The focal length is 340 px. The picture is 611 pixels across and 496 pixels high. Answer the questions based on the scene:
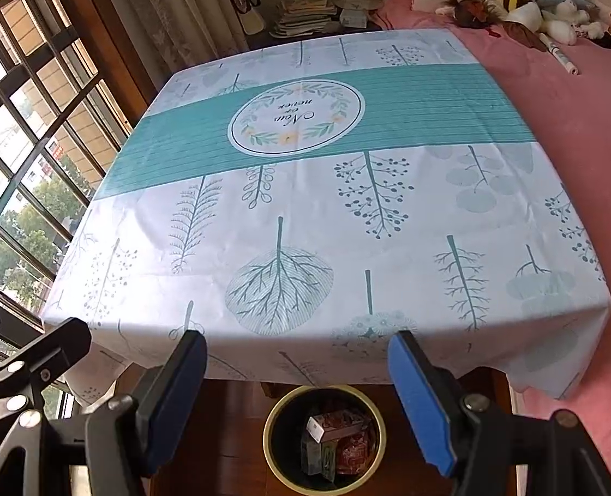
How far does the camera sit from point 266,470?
0.757 m

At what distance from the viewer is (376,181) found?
0.349m

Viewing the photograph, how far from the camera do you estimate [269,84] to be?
0.535 meters

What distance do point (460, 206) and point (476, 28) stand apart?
1008mm

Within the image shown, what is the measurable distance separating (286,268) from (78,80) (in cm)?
90.0

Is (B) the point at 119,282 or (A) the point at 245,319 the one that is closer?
(A) the point at 245,319

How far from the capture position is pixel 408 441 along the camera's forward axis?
72.9cm

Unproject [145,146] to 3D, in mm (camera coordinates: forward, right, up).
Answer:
(512, -275, 176)

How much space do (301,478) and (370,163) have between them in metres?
0.638

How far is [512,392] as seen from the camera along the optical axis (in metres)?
0.502

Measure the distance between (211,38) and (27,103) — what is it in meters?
0.677

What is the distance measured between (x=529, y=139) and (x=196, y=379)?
0.439 m

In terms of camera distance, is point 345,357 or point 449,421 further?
point 345,357

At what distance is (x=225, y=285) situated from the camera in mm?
313

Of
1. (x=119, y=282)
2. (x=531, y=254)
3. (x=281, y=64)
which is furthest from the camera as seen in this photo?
(x=281, y=64)

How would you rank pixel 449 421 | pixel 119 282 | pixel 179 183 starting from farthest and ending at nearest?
pixel 179 183
pixel 119 282
pixel 449 421

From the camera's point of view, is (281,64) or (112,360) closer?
(112,360)

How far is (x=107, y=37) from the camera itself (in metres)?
0.700

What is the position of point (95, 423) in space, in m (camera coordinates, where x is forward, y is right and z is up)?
(0.063, -0.052, -0.044)

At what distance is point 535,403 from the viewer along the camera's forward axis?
375mm

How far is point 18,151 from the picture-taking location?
0.526 meters

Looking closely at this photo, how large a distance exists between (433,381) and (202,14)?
1235 millimetres

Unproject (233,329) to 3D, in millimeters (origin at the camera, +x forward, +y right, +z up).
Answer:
(284, -63, -72)
